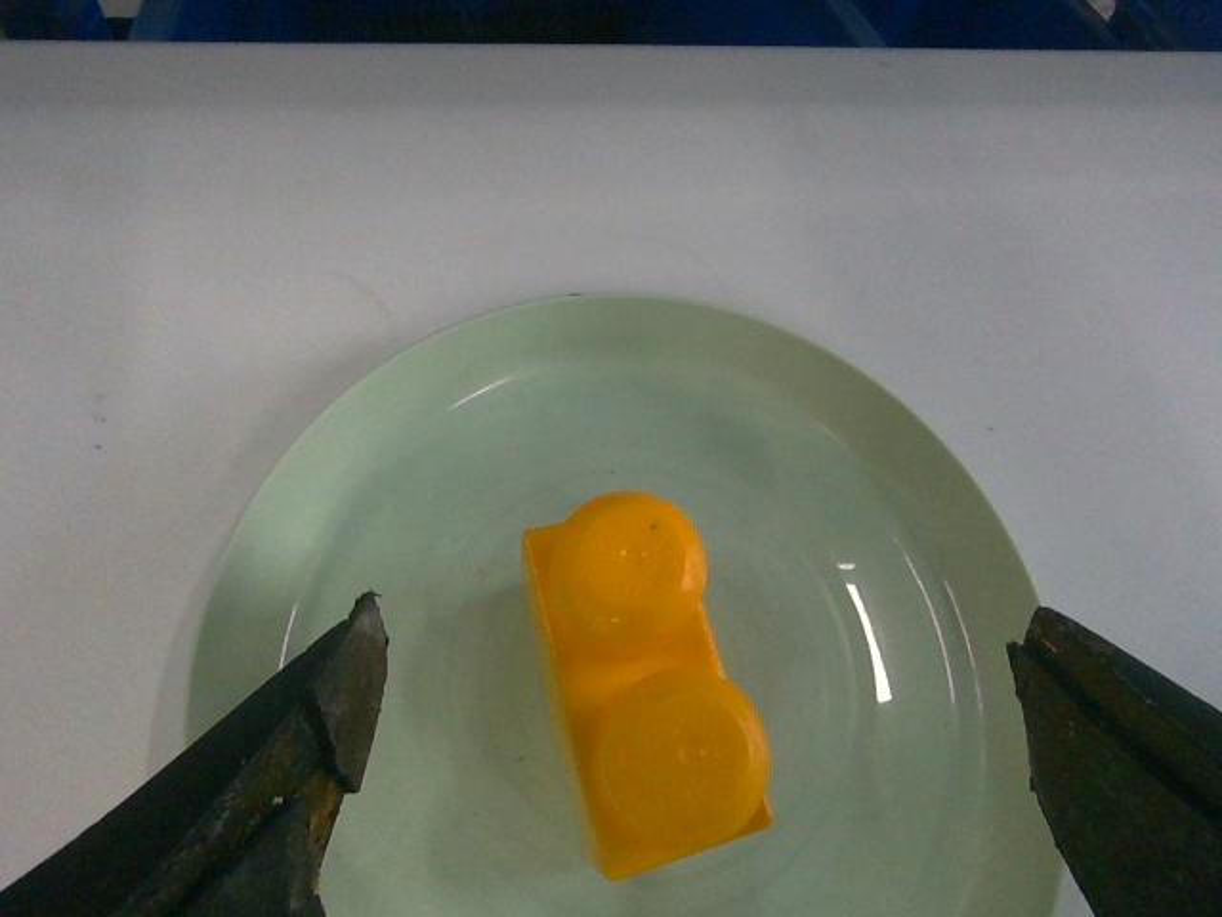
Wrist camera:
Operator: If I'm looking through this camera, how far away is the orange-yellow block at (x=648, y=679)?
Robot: roughly 12.6 cm
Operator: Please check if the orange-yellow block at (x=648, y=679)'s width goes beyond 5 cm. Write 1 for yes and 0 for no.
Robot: 0
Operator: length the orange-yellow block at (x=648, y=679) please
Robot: roughly 5.6 cm
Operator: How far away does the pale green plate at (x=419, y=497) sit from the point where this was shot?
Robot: roughly 18.4 cm
